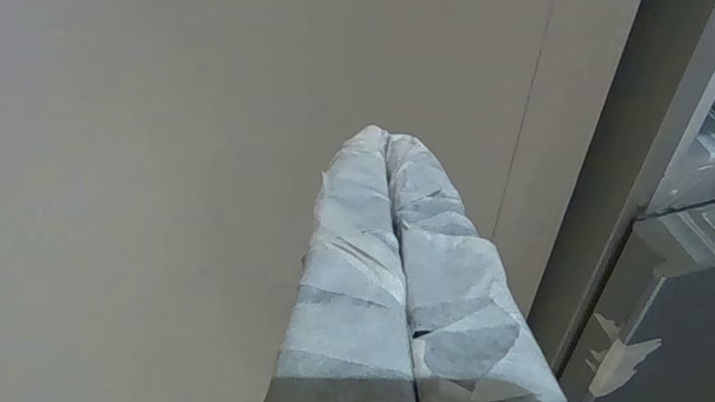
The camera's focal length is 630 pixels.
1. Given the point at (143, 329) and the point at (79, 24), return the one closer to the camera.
point at (79, 24)
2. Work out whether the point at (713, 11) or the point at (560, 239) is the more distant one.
point at (560, 239)
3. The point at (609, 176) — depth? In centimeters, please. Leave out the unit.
54.5
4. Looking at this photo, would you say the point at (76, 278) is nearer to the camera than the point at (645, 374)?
Yes.
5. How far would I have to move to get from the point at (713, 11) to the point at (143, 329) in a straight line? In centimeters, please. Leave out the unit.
46.9
